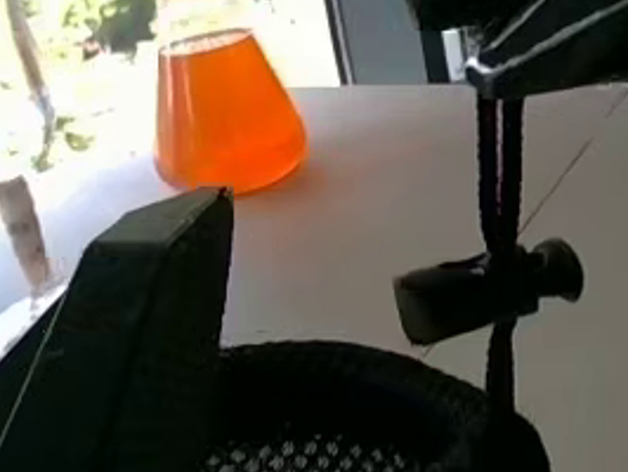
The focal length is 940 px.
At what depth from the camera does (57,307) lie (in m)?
0.073

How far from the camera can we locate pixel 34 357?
0.070 m

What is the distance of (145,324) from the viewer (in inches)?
2.78

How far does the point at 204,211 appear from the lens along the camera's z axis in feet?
0.306

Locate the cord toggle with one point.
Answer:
(487,289)

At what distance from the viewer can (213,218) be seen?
0.321 feet

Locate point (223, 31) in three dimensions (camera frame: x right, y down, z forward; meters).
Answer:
(-0.053, -0.120, 0.545)

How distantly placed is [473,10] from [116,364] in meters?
0.051

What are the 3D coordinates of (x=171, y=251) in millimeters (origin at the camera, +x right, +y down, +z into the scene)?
(-12, 1, 79)

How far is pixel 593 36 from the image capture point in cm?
8.3

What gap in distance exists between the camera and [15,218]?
0.431 meters

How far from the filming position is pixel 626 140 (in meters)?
0.518

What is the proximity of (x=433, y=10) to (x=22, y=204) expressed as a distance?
36.5cm
